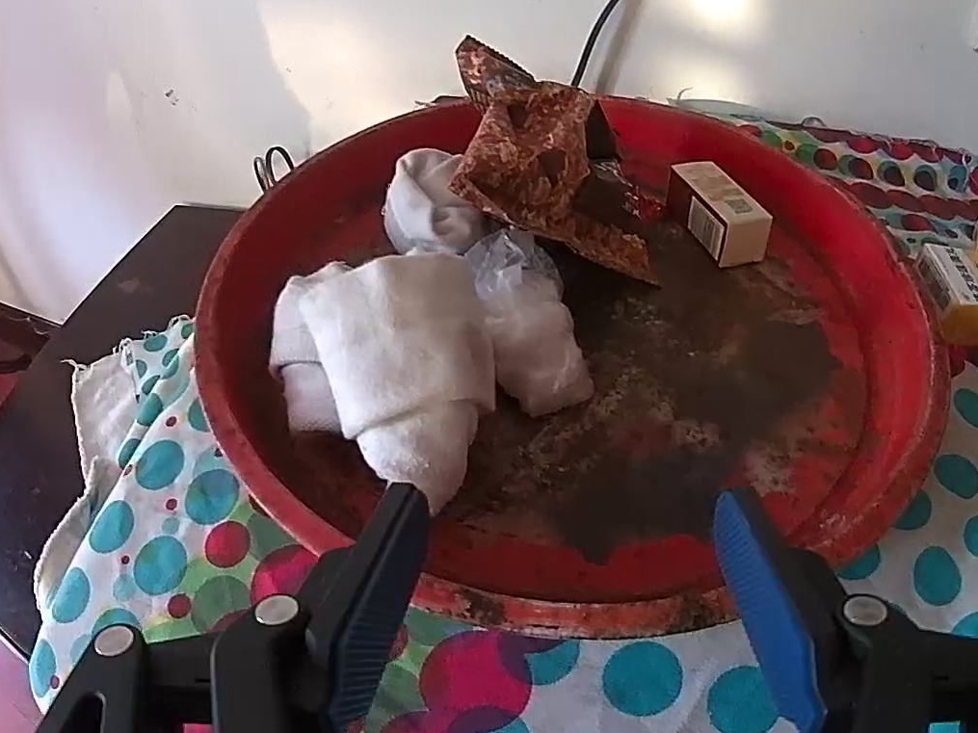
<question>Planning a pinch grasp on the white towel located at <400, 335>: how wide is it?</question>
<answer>approximately 0.051 m</answer>
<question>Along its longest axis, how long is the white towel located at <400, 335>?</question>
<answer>approximately 0.075 m</answer>
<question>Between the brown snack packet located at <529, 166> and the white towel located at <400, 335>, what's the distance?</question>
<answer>approximately 0.096 m</answer>
